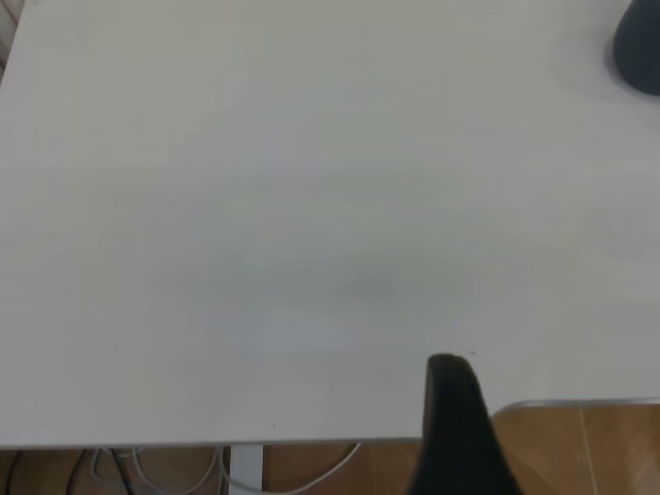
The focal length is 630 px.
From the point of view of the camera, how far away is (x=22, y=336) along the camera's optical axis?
487 millimetres

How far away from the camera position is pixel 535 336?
47.1 cm

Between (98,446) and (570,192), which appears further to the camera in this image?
(570,192)

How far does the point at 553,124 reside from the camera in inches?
21.88

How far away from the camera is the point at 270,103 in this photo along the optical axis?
1.892 feet

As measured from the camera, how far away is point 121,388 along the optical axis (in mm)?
467

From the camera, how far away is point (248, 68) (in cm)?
59.5

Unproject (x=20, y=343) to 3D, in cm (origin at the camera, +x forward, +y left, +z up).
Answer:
(48.4, 24.0, -6.8)

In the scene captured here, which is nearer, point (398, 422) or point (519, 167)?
point (398, 422)

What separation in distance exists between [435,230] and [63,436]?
0.319 m

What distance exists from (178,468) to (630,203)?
1.071 m

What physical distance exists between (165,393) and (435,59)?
380 millimetres

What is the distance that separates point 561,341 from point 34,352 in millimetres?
394

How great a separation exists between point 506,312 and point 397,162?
159mm

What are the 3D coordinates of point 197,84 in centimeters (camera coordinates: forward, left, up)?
(58.9, 12.9, 15.9)

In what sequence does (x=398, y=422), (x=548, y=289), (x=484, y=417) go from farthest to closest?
(x=548, y=289)
(x=398, y=422)
(x=484, y=417)

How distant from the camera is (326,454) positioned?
1264mm

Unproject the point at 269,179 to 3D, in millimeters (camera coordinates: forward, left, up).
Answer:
(541, 58, 65)

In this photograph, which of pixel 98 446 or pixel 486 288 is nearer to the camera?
pixel 98 446

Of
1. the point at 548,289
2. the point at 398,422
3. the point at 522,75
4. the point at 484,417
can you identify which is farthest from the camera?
the point at 522,75

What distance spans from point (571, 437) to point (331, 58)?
975mm

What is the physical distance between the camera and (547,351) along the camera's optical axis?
1.529ft

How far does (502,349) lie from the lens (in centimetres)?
46.8
